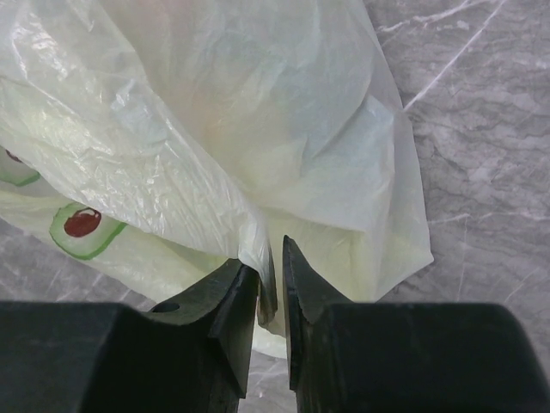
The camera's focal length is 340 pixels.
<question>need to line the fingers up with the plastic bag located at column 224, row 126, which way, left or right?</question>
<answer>Left.</answer>
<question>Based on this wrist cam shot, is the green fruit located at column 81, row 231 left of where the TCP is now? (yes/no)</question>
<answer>yes</answer>
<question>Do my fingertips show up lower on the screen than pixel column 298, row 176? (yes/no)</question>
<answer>Yes.</answer>
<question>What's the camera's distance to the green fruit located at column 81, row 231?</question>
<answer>About 0.214 metres.</answer>
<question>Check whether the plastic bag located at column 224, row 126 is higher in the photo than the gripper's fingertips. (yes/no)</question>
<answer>Yes.</answer>
